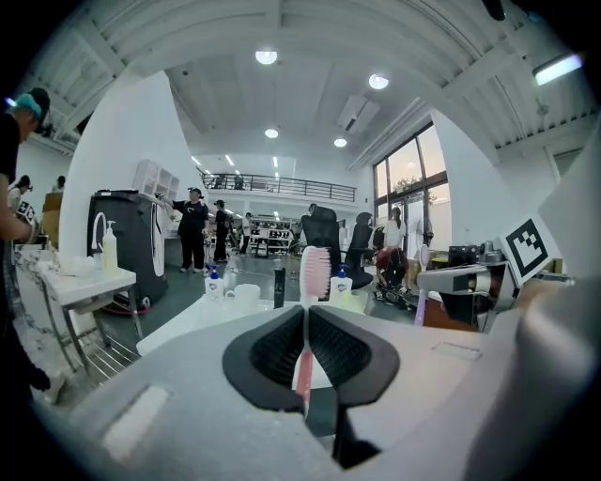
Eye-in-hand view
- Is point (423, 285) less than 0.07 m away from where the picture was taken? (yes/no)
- no
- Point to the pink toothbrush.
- (312, 273)
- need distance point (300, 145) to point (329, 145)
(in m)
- Straight line: 1.25 m.
